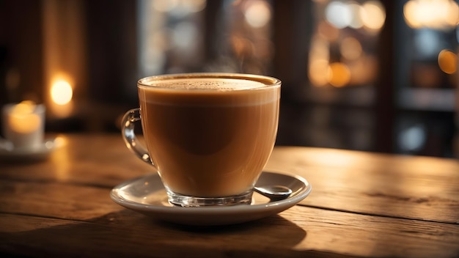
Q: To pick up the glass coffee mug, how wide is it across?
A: 108 millimetres
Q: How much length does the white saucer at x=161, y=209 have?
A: 134 millimetres
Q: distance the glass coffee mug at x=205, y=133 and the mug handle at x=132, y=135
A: 97 millimetres
